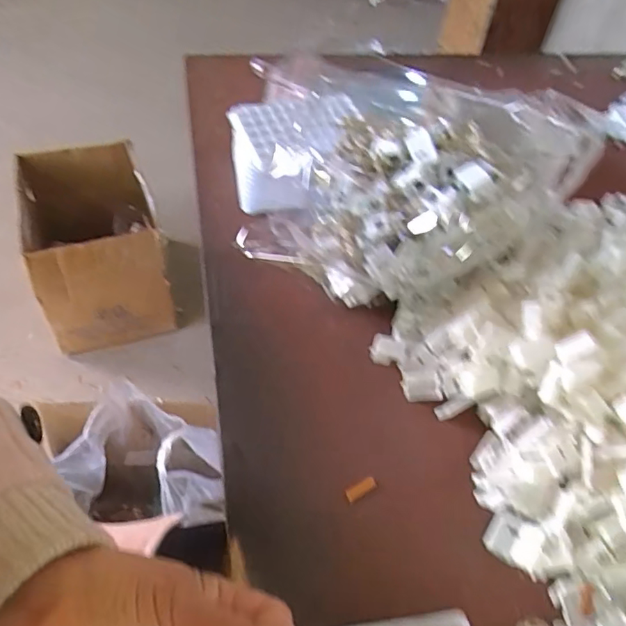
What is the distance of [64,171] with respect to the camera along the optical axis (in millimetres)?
1321

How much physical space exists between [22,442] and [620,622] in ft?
1.17

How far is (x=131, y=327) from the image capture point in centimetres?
122.8

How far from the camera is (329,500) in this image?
1.154 feet

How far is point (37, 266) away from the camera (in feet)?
3.48

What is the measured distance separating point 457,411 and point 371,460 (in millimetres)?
74

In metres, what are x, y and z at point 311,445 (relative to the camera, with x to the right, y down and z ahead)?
(-0.001, 0.094, 0.379)

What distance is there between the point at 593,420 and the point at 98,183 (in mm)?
1268

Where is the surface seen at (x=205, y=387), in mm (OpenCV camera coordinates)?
(-258, 178, 1281)

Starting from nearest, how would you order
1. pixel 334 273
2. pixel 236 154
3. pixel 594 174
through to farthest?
pixel 334 273 < pixel 236 154 < pixel 594 174

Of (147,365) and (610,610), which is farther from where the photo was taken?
(147,365)

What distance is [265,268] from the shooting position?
0.48 meters

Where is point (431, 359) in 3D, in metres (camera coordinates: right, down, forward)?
(0.092, 0.037, 0.416)

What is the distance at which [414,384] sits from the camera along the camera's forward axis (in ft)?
1.33

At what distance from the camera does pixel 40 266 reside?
1059 mm

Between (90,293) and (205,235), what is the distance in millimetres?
760

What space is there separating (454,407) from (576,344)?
0.305 ft

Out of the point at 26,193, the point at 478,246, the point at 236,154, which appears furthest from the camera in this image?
the point at 26,193

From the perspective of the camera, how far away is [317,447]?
1.238 feet

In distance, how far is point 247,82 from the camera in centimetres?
66.5

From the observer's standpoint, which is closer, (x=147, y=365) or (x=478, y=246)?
(x=478, y=246)

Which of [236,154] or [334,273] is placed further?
[236,154]

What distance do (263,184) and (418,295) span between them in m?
0.17
